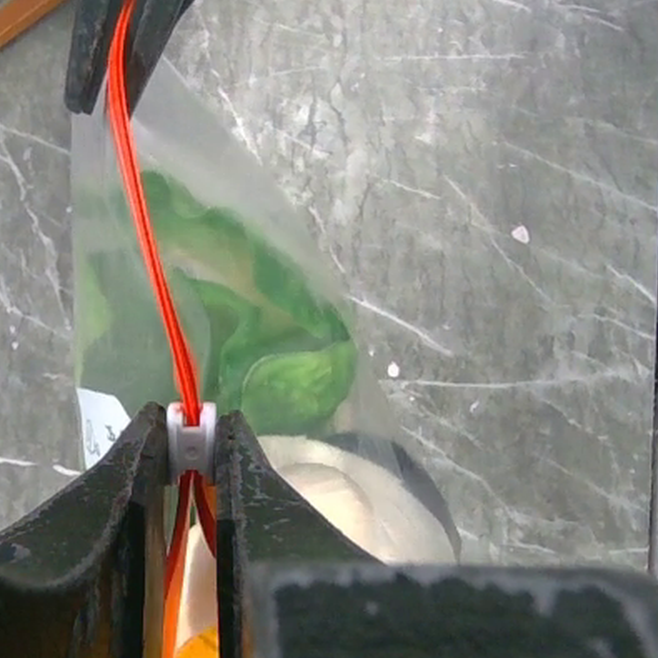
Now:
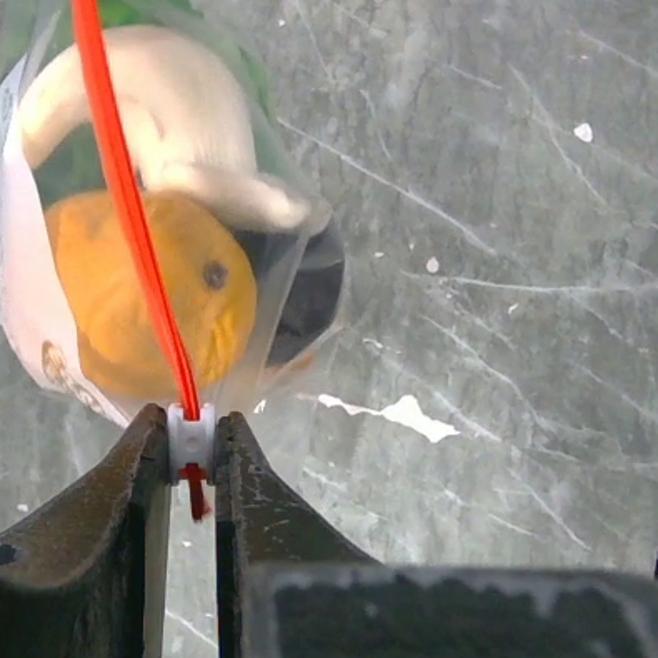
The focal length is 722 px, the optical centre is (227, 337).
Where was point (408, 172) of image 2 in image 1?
[361, 282]
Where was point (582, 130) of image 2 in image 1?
[519, 232]
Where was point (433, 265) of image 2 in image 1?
[394, 370]
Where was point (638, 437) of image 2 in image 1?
[610, 524]
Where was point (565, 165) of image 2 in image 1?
[507, 266]
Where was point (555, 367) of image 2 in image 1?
[521, 461]
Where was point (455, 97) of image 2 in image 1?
[398, 209]
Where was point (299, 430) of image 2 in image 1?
hidden
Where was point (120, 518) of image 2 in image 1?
on the gripper
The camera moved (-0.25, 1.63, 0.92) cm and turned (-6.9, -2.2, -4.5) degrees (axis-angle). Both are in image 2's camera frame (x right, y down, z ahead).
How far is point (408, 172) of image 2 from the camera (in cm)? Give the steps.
Match in image 1: (361, 282)
Lens distortion: small
Corrected for the turn = (361, 282) rotated by (6.9, 2.2, 4.5) degrees = (400, 205)
Disparity in y = 205 - 172 = 33 px
Pixels from centre = 205 - 337 = -132 px
Depth = (focal length * move down - pixels from centre * move ahead) / disparity = (722 * 1.63 - (-132) * 0.92) / 33 = (1176.86 - (-121.44)) / 33 = 1298.3 / 33 = 39.3 cm
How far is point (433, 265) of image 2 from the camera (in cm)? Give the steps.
Match in image 1: (394, 370)
Lens distortion: small
Corrected for the turn = (394, 370) rotated by (6.9, 2.2, 4.5) degrees = (424, 297)
Disparity in y = 297 - 265 = 32 px
Pixels from centre = 297 - 337 = -40 px
Depth = (focal length * move down - pixels from centre * move ahead) / disparity = (722 * 1.63 - (-40) * 0.92) / 32 = (1176.86 - (-36.8)) / 32 = 1213.66 / 32 = 37.9 cm
